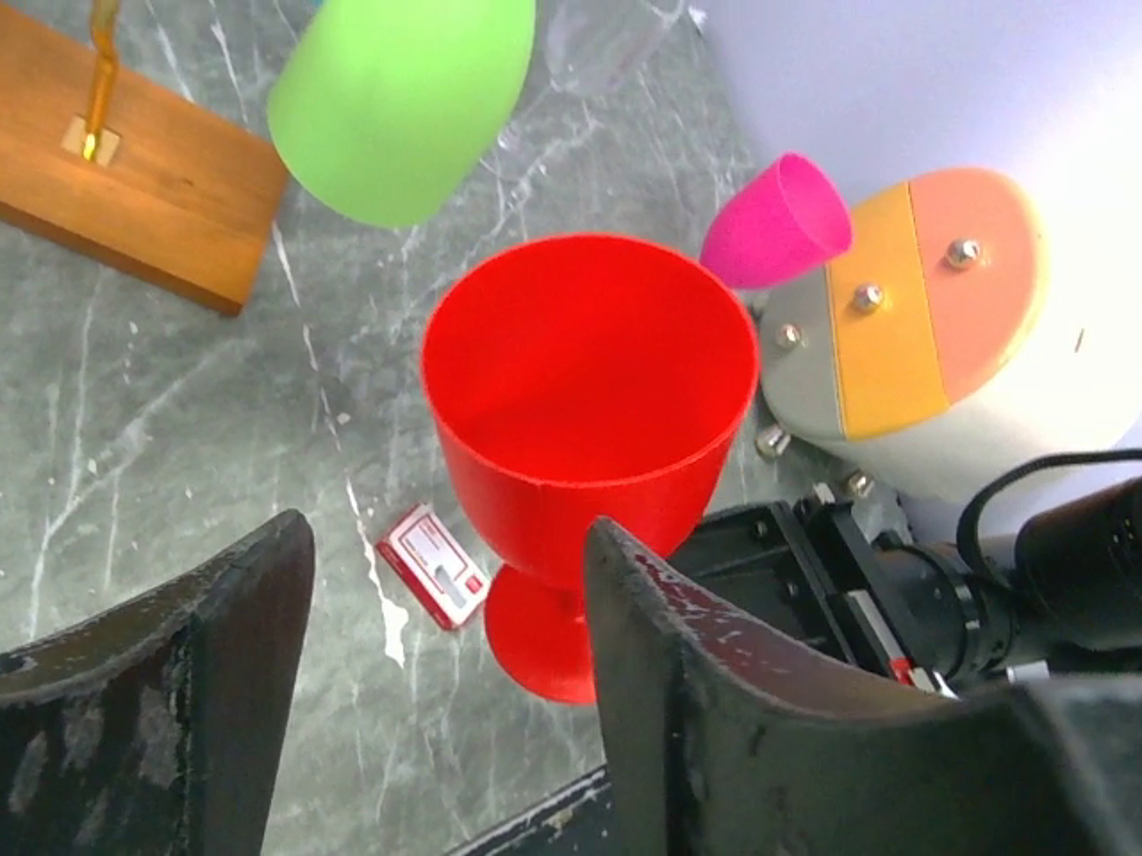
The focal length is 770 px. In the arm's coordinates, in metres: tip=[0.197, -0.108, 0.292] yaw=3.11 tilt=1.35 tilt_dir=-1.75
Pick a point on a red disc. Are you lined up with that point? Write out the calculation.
Red disc: at (534, 614)
Going straight down, the gripper lands at: (144, 670)
Gap right in the picture ≈ 0.118 m
Gap up in the picture ≈ 0.017 m
Picture right, in the arm's axes = (cos(yaw), sin(yaw)) = (cos(3.11), sin(3.11)) = (-1.000, 0.032)
Picture up, in the arm's axes = (-sin(yaw), cos(yaw)) = (-0.032, -1.000)
Move = gap right × picture right + gap up × picture up = 0.118 × (-1.000, 0.032) + 0.017 × (-0.032, -1.000) = (-0.119, -0.013) m
New position = tip + move = (0.197, -0.108) + (-0.119, -0.013) = (0.078, -0.121) m
Length of the move = √((-0.119)² + (-0.013)²) = 0.120 m
Lined up (within 0.02 m)? 0.120 ≥ 0.02, so no
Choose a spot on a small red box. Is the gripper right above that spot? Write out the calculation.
Small red box: at (420, 548)
Going straight down, the gripper lands at: (144, 670)
Gap right in the picture ≈ 0.138 m
Gap up in the picture ≈ 0.079 m
Picture right, in the arm's axes = (cos(yaw), sin(yaw)) = (cos(3.11), sin(3.11)) = (-1.000, 0.032)
Picture up, in the arm's axes = (-sin(yaw), cos(yaw)) = (-0.032, -1.000)
Move = gap right × picture right + gap up × picture up = 0.138 × (-1.000, 0.032) + 0.079 × (-0.032, -1.000) = (-0.141, -0.075) m
New position = tip + move = (0.197, -0.108) + (-0.141, -0.075) = (0.056, -0.183) m
Length of the move = √((-0.141)² + (-0.075)²) = 0.160 m
Lined up (within 0.02 m)? 0.160 ≥ 0.02, so no
